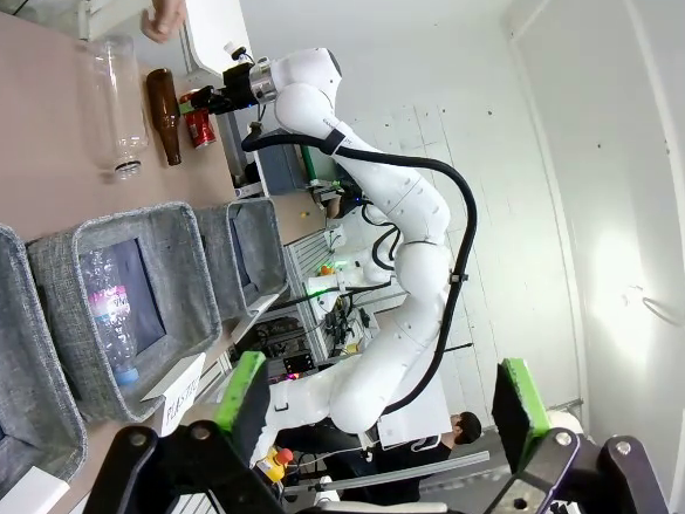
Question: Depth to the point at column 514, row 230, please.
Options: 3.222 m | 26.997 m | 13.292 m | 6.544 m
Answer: 3.222 m

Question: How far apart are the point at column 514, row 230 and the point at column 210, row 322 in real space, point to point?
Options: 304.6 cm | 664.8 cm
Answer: 304.6 cm

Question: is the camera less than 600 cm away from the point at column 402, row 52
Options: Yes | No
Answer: Yes

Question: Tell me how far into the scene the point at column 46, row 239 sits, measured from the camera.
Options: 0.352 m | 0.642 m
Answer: 0.352 m

